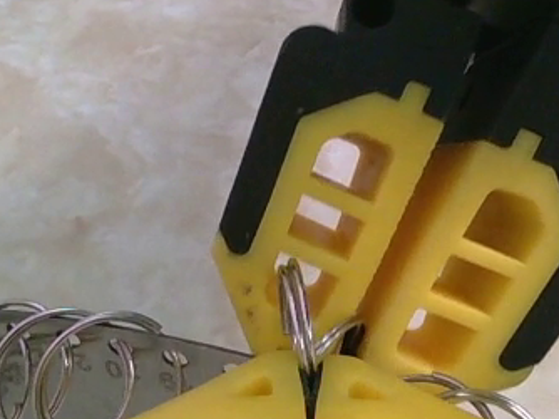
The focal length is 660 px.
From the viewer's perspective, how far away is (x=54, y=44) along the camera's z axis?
1.294 ft

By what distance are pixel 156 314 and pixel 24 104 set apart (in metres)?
0.161

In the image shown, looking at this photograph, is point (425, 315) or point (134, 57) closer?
point (425, 315)

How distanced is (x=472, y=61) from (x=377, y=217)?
0.033 metres

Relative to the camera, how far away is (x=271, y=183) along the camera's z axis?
4.00 inches

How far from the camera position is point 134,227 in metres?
0.288

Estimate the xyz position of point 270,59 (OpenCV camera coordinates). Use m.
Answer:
(-0.005, -0.089, 0.386)

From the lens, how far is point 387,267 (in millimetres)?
110

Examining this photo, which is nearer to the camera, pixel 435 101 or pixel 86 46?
pixel 435 101

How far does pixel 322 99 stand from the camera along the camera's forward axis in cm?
9.5

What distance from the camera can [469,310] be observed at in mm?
103

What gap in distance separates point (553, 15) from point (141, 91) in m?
0.300

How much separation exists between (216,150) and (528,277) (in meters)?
0.241

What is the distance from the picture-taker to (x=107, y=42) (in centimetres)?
39.7

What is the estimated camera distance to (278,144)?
9.9 cm

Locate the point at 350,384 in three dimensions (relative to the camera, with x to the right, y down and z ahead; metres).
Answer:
(0.009, 0.022, 0.084)

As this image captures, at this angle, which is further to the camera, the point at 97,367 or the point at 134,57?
the point at 134,57
